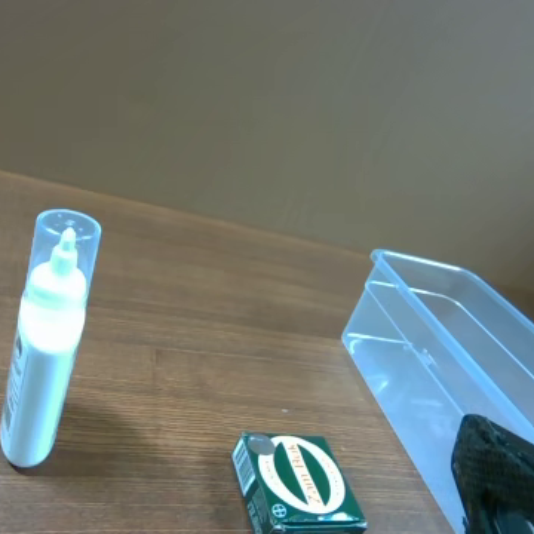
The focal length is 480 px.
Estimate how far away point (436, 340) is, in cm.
36.8
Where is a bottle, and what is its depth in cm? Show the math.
Location: (51, 324)
Endpoints: (16, 333), (77, 344)
Span in the image = sqrt((77 - 16)^2 + (344 - 333)^2) = 62 px
Actual span: about 2.8 cm
Distance from the camera = focal length * actual span / span in the image = 480 * 2.8 / 62 = 21.7 cm
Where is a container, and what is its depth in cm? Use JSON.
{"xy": [456, 358], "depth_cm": 34.3}
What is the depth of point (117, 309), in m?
0.413
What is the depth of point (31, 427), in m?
0.246
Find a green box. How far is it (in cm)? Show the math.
Location: (294, 488)
Endpoints: (239, 483), (347, 483)
Span in the image = 347 - 239 = 108 px
Actual span: about 6.6 cm
Distance from the camera = focal length * actual span / span in the image = 480 * 6.6 / 108 = 29.3 cm
